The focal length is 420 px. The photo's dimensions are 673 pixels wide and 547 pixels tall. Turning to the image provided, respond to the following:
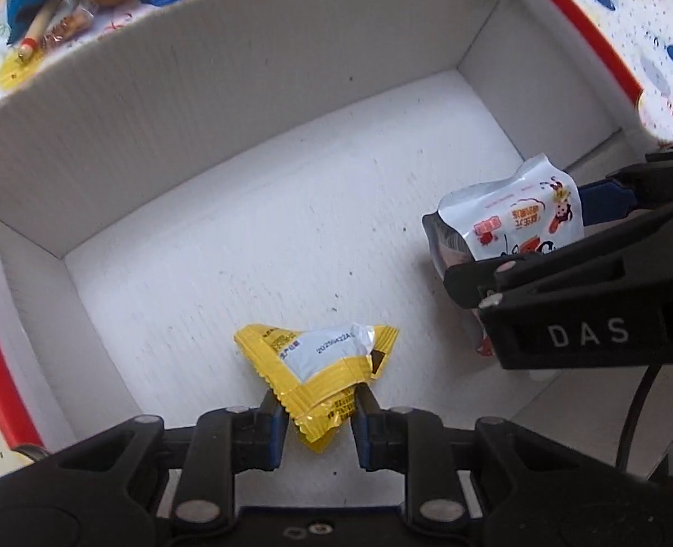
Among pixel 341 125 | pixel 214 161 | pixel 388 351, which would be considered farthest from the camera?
pixel 341 125

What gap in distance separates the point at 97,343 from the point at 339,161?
15.7cm

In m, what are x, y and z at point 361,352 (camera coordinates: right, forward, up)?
(0.009, 0.146, -0.028)

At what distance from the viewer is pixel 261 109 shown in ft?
0.61

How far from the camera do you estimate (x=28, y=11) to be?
0.19 metres

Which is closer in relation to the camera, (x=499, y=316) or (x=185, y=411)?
(x=499, y=316)

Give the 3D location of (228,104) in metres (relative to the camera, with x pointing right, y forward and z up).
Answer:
(-0.047, 0.169, 0.075)

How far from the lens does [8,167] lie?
0.361ft

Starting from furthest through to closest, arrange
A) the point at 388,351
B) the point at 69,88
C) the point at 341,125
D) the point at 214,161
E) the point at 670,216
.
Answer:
the point at 341,125 > the point at 214,161 > the point at 388,351 > the point at 69,88 > the point at 670,216

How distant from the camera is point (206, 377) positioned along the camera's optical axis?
0.19 meters

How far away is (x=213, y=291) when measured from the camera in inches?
7.72

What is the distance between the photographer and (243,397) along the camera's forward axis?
189mm

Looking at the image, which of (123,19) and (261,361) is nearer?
(261,361)

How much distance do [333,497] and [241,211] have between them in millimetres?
152

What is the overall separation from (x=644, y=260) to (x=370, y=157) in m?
0.17

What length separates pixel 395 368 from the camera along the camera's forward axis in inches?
8.07

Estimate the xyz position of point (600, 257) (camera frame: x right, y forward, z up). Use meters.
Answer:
(0.063, 0.085, 0.005)

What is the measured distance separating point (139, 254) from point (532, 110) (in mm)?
236

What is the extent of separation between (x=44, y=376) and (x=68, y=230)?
3.77 inches

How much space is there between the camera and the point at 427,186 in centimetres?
22.9

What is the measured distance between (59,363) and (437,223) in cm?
15.7

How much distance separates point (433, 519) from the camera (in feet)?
0.19

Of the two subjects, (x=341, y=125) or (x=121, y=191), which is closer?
(x=121, y=191)
